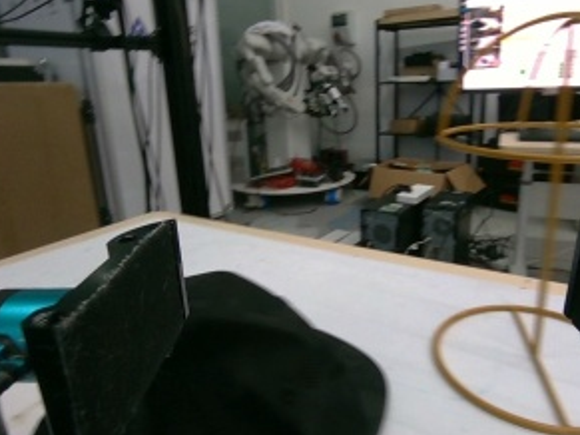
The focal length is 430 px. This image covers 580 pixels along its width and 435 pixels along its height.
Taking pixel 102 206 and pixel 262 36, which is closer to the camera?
pixel 102 206

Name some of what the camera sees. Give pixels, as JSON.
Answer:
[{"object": "wire hat stand", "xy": [553, 224]}, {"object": "cap", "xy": [268, 376]}]

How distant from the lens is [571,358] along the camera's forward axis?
1.066ft

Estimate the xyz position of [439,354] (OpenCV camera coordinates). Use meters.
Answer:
(0.121, 0.110, 0.340)

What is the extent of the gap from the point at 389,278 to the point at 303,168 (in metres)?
2.644

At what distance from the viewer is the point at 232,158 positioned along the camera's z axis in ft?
10.391

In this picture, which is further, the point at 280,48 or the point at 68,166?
the point at 280,48

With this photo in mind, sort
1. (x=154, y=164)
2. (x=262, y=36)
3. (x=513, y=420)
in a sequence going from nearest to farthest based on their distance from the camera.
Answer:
(x=513, y=420) < (x=154, y=164) < (x=262, y=36)

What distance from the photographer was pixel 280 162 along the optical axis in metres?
3.260

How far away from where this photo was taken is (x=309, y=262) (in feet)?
1.795

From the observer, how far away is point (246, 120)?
3.290 meters

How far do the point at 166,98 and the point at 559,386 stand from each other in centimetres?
143.6

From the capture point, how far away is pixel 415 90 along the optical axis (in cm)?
327.0

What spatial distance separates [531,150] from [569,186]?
55.7 cm

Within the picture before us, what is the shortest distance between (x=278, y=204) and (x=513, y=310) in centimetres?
279.0

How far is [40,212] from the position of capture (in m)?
1.802

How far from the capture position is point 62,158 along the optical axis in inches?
72.87

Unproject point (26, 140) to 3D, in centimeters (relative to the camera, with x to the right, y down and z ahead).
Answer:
(-99.9, -29.4, 173.9)
